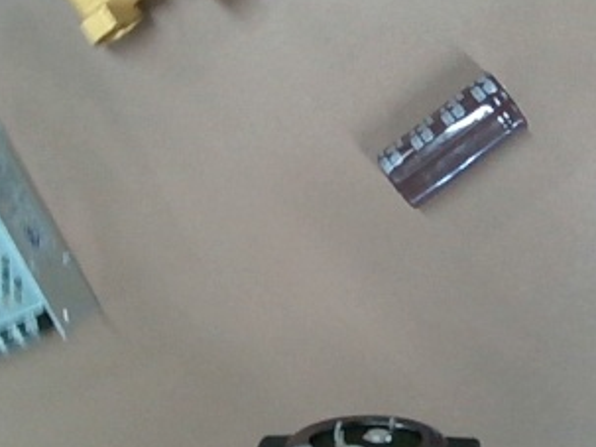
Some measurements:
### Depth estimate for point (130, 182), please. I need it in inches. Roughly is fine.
14

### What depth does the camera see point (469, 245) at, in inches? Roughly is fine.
14

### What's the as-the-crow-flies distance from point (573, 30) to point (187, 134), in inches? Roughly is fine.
7

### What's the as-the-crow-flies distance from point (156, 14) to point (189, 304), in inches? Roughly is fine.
5

